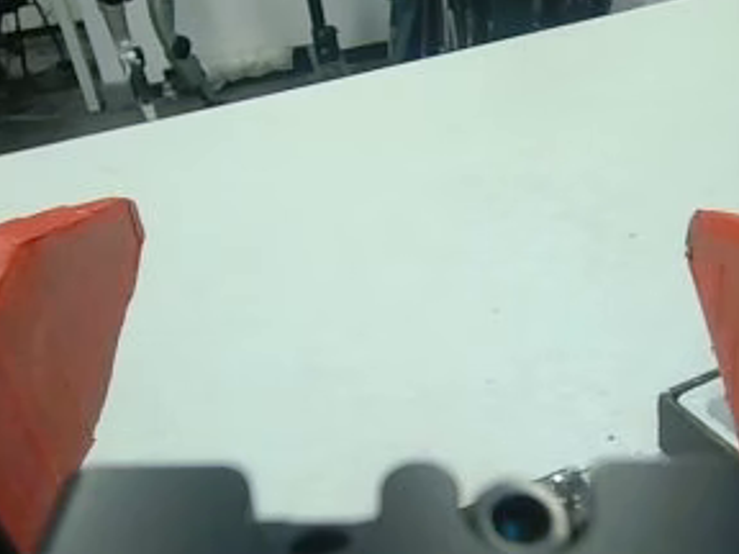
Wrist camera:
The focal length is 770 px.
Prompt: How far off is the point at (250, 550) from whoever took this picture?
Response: 5.0 cm.

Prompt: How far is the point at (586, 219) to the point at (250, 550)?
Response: 33.7 cm.

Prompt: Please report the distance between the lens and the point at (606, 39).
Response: 65.1 cm.

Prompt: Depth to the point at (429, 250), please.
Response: 35.6 cm.

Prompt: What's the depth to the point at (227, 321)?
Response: 32.4 cm.

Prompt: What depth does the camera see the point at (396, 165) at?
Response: 45.4 cm.

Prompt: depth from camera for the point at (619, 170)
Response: 41.0 cm.

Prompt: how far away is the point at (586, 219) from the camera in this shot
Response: 36.5 cm.

